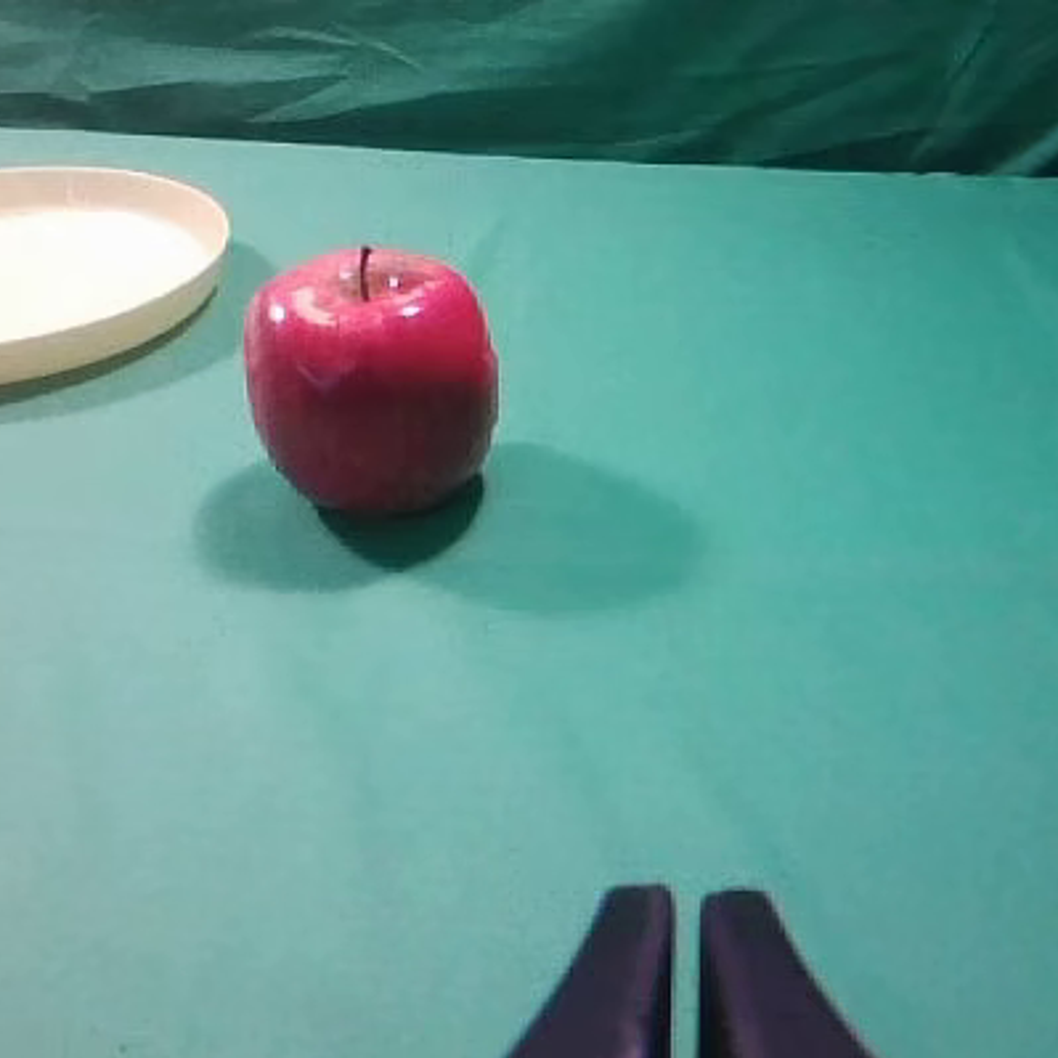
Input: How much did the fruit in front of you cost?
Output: I can't tell what it cost from the photo.
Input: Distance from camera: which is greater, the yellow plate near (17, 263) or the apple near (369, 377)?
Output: yellow plate
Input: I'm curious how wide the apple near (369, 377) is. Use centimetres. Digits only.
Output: 7.2
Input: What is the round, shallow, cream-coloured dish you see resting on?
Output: A green surface
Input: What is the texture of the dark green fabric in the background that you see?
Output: Wrinkled and creased
